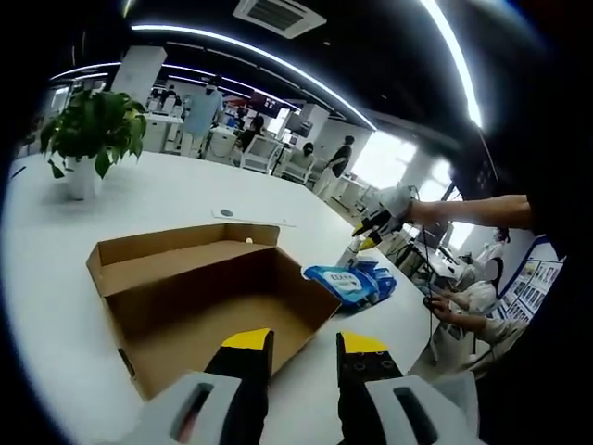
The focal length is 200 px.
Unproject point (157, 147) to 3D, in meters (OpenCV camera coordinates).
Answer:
(-2.181, -1.388, 2.034)

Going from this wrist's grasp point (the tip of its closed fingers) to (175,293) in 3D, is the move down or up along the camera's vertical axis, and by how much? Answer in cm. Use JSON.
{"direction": "down", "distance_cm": 2.1}

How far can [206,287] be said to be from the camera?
26.2 cm

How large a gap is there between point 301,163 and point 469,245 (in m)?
3.667

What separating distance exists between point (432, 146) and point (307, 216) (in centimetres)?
454.1

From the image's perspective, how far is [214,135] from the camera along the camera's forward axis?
93.17 inches

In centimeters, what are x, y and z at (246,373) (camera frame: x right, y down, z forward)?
(-2.3, 5.2, 6.2)

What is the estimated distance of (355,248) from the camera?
513 millimetres

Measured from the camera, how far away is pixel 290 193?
102.4 cm

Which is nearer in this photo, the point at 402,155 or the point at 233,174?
the point at 233,174

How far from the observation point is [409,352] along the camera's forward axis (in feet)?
1.221

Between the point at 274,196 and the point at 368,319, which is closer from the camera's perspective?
the point at 368,319

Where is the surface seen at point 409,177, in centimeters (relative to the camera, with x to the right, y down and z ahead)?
(246.8, -151.6, 399.2)

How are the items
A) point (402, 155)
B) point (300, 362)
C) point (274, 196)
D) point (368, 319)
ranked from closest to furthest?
point (300, 362) < point (368, 319) < point (274, 196) < point (402, 155)

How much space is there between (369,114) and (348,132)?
1.080 m

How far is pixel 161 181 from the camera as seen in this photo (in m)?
0.514

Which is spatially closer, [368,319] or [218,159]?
[368,319]

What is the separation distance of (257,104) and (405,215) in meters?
3.100

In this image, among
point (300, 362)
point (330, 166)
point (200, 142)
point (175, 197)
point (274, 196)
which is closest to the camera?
point (300, 362)

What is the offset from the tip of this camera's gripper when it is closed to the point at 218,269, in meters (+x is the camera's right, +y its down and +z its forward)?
(-0.126, -0.009, 0.143)

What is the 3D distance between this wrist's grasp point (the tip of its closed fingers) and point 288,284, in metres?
0.217

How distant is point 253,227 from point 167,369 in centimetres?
29.9

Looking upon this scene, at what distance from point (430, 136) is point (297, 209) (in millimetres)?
3993

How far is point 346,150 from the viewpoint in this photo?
3.208 metres

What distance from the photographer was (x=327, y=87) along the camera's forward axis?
3.313 m

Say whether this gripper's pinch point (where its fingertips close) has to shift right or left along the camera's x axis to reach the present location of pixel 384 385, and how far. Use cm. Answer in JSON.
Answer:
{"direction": "right", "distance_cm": 3.2}

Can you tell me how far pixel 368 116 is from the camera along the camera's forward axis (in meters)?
4.048
